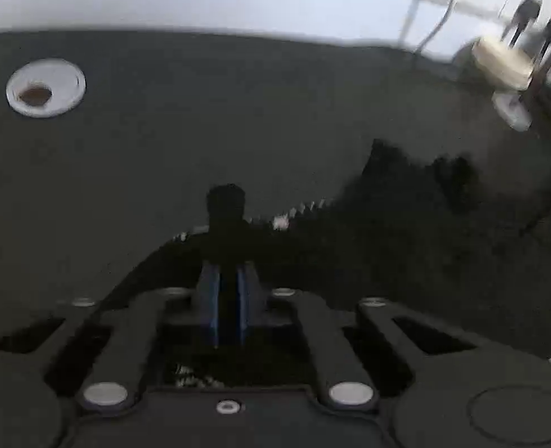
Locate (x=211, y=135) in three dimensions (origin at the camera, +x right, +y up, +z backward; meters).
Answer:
(-0.041, 0.056, -0.261)

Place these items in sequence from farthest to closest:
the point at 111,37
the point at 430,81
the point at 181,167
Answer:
1. the point at 430,81
2. the point at 111,37
3. the point at 181,167

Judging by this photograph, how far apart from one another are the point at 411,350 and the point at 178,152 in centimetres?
20.3

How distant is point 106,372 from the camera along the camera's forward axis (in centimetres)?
6.3

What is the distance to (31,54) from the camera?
0.26m

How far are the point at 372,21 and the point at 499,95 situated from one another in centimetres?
17.4

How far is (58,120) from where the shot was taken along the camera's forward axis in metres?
0.23

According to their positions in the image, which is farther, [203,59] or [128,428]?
[203,59]

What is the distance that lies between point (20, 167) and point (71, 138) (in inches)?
1.47

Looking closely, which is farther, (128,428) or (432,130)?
(432,130)

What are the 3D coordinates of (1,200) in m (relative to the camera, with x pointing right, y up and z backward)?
(-0.148, 0.009, -0.193)

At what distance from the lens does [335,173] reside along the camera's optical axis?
27.1 cm

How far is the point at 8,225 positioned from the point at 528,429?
0.740 feet

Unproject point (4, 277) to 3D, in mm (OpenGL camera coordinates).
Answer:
(-130, -30, -172)

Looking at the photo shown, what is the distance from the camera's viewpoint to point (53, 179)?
210mm

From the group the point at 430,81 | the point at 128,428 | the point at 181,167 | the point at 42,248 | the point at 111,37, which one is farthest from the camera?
the point at 430,81

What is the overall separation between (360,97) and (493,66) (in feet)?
0.70

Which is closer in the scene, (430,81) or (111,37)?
(111,37)

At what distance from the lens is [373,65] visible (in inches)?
14.53

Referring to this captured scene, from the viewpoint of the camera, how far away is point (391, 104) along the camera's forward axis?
33.7 cm

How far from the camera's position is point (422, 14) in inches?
15.18

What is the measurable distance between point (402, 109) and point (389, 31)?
11.5cm

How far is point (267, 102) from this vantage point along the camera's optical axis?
0.968ft
